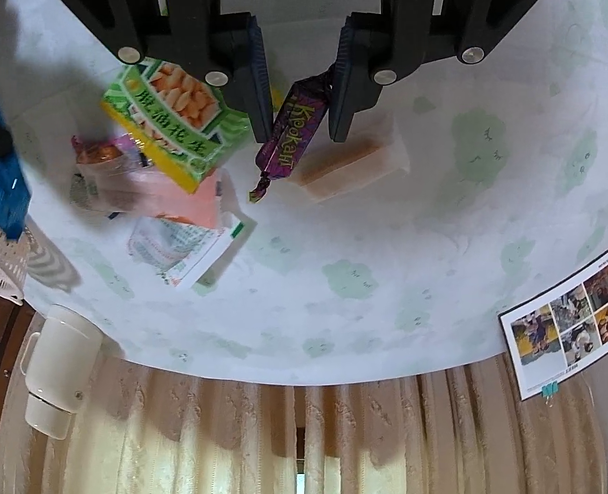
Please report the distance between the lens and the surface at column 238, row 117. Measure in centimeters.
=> I'd estimate 14.2 centimetres.
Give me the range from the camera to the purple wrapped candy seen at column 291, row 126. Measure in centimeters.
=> Estimated at 11.8 centimetres.
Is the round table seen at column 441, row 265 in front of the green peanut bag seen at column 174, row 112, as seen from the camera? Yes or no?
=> No.
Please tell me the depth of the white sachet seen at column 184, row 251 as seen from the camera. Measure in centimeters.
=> Its depth is about 21.9 centimetres.
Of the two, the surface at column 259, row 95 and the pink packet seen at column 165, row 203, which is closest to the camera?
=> That's the surface at column 259, row 95.
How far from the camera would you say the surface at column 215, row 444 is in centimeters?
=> Estimated at 75.8 centimetres.
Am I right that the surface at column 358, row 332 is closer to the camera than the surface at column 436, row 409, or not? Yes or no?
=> Yes.
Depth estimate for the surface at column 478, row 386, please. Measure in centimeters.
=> It's about 72.7 centimetres away.
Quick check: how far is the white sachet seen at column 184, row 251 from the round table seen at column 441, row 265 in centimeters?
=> Roughly 23.0 centimetres in a straight line.
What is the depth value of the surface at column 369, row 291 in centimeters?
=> Depth: 29.0 centimetres.
